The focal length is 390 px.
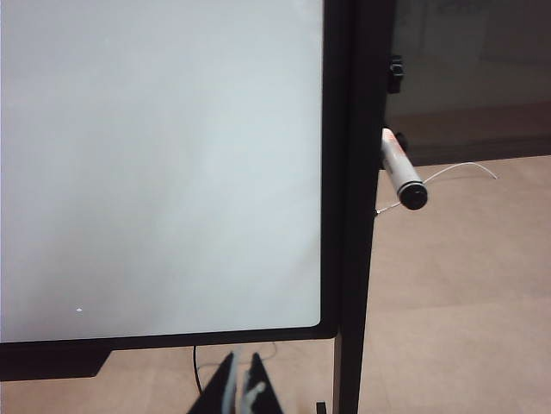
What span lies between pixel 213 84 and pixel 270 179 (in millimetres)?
73

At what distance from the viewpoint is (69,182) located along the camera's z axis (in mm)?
267

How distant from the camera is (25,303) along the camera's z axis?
0.33m

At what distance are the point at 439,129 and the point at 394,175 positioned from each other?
1.91 metres

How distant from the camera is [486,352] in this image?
1108 mm

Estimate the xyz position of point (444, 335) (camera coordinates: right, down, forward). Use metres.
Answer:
(0.485, 0.384, 1.162)

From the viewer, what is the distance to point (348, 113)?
23.9cm

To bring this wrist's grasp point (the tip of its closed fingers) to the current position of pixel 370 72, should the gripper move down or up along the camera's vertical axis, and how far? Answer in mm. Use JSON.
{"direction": "up", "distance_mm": 112}

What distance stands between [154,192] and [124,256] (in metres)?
0.07

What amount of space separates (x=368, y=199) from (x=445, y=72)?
1.79 metres

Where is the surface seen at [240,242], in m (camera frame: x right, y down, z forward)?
(-0.030, 0.028, 0.299)

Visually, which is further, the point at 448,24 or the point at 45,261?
the point at 448,24

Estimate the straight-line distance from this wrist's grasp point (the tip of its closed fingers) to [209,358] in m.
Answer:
1.13

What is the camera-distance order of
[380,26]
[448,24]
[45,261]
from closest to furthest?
[380,26] → [45,261] → [448,24]

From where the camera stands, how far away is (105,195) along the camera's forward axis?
0.897ft

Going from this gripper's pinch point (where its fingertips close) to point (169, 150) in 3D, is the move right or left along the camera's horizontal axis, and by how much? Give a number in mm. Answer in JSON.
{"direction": "left", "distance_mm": 64}

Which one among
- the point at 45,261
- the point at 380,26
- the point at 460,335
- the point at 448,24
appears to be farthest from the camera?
the point at 448,24

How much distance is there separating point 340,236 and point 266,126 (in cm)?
10.3

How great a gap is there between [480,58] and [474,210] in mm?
694

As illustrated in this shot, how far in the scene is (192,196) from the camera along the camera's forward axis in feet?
0.90

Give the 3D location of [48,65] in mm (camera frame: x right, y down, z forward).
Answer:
(-133, -80, 226)

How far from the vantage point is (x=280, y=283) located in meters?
0.32

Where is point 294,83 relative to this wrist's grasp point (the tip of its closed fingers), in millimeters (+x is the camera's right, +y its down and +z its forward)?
(17, -110, 138)

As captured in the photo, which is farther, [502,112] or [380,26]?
[502,112]

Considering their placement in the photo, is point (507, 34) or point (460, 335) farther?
point (507, 34)

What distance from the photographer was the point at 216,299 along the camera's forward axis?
33.0 cm

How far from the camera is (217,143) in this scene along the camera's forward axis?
25.4cm
